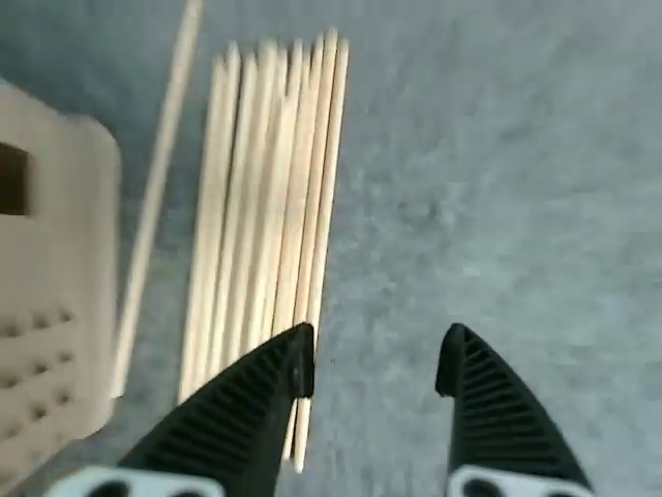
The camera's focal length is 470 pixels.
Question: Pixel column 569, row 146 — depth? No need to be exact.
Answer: 23 centimetres

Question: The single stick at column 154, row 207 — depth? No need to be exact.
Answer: 22 centimetres

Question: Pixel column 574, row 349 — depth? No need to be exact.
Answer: 22 centimetres

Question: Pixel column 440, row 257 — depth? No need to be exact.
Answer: 22 centimetres

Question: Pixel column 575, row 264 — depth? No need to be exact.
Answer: 22 centimetres

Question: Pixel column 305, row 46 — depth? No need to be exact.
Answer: 22 centimetres

